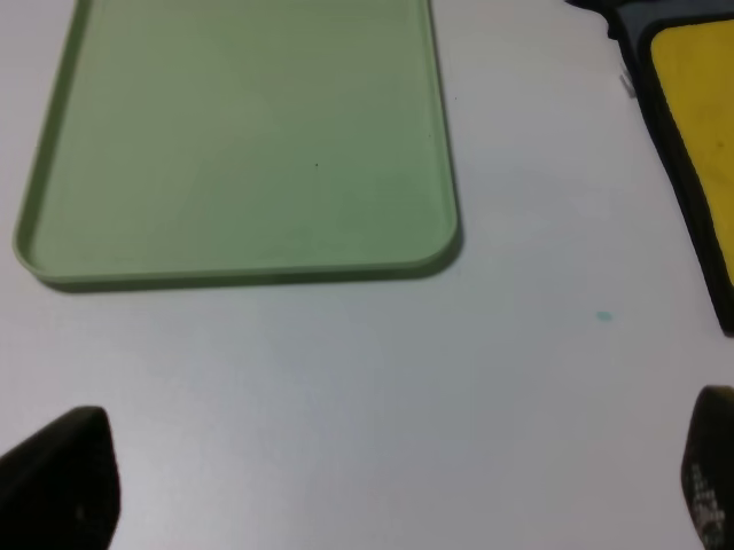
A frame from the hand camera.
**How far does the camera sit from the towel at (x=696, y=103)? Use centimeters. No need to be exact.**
46 cm

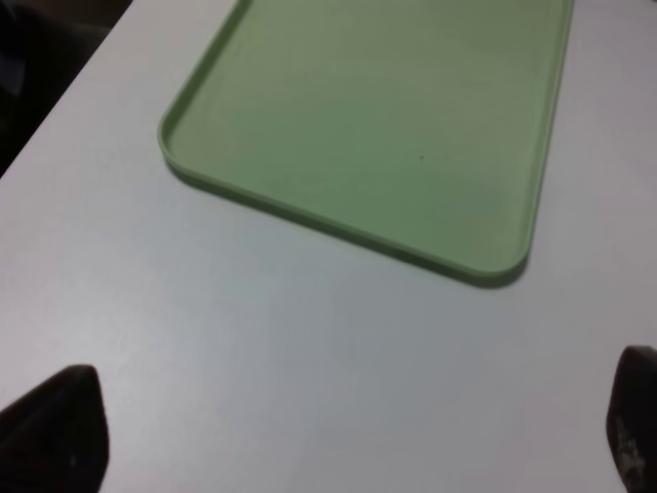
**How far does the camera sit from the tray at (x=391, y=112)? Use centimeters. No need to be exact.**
46 cm

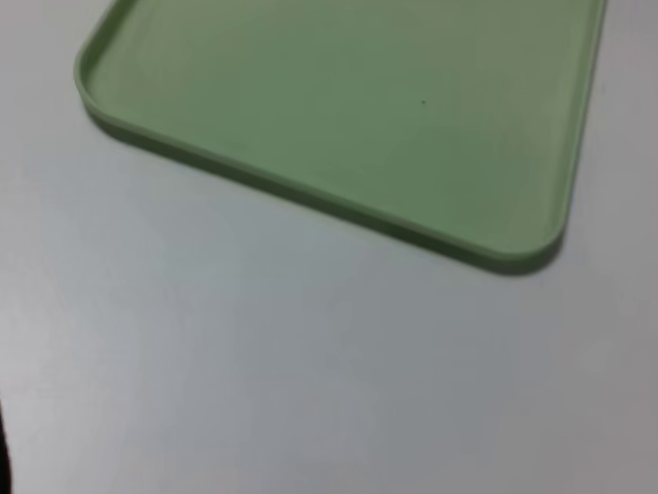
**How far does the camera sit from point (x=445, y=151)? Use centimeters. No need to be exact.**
43 cm

